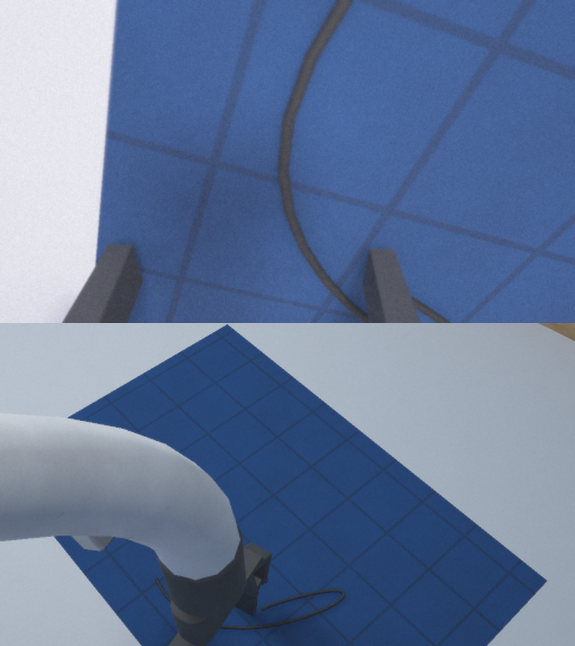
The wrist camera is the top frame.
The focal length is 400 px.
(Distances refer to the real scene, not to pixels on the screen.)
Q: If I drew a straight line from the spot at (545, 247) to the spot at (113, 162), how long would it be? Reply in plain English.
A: Somewhere around 13.4 cm.
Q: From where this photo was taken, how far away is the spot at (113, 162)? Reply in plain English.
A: Approximately 11.0 cm.
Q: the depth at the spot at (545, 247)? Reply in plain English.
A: Roughly 12.7 cm from the viewpoint.
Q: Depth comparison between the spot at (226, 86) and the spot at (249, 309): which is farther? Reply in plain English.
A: The spot at (249, 309) is the more distant one.
